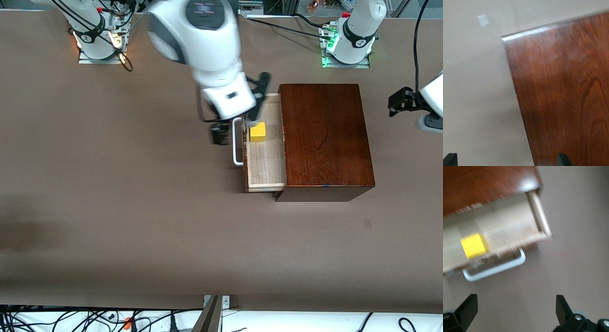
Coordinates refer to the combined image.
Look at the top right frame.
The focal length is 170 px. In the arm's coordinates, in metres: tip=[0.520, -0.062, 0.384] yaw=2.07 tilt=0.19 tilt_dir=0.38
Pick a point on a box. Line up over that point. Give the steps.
Box: pixel (583, 92)
Spot straight below the gripper: (517, 79)
Gap right in the picture: about 0.133 m
Gap up in the picture: about 0.014 m (measured in the arm's xy plane; from this camera angle, the point appears below the landing spot)
Picture right, in the arm's axes = (cos(yaw), sin(yaw)) = (cos(2.07), sin(2.07)) = (-0.479, 0.878)
Picture up, in the arm's axes = (-sin(yaw), cos(yaw)) = (-0.878, -0.479)
Move = gap right * picture right + gap up * picture up = 0.133 * (-0.479, 0.878) + 0.014 * (-0.878, -0.479) = (-0.076, 0.110) m
Target = tip + move = (0.520, -0.062) + (-0.076, 0.110) = (0.444, 0.048) m
Length of the move = sqrt((-0.076)^2 + 0.110^2) = 0.134 m
Already lined up (within 0.02 m)? 0.134 >= 0.02, so no
